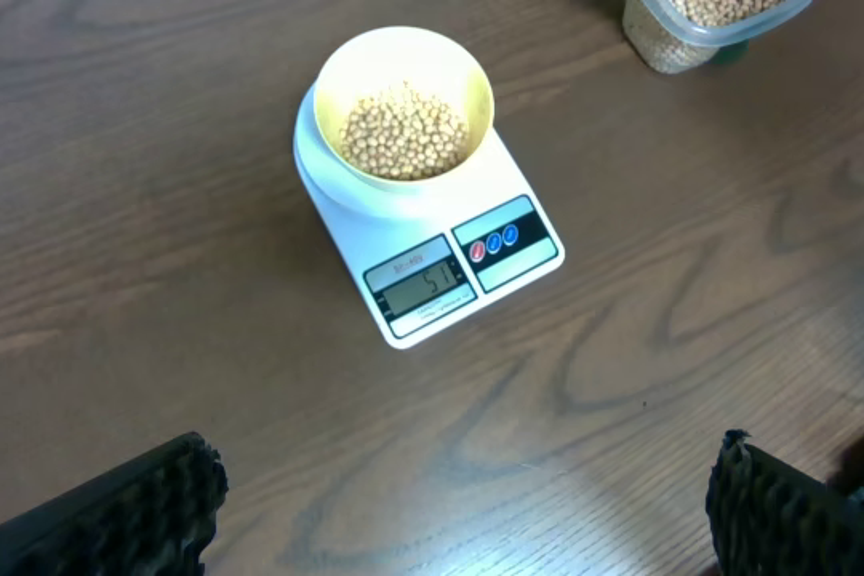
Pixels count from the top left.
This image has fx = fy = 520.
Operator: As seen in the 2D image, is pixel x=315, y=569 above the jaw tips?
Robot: No.
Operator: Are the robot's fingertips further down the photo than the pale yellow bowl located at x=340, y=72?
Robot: Yes.
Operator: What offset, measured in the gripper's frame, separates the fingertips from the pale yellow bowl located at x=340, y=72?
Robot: Left 9.0 cm, then up 4.8 cm, then forward 31.3 cm.
